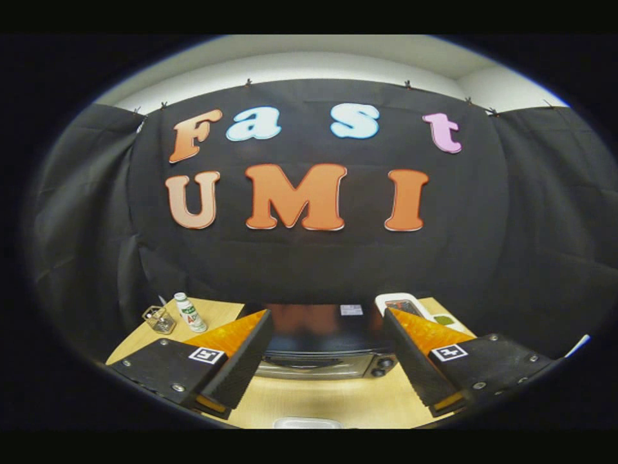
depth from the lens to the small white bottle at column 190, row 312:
57 cm
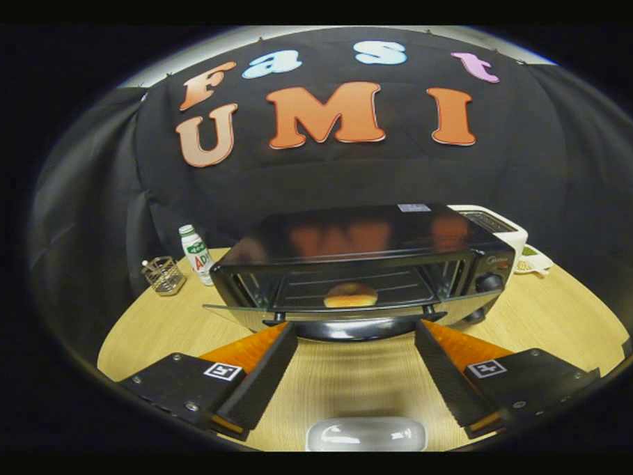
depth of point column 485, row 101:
53 cm
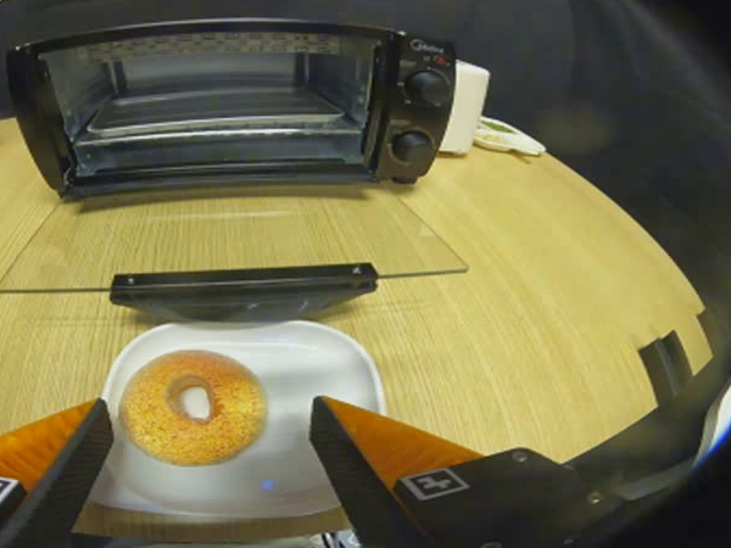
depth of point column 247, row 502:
15 cm
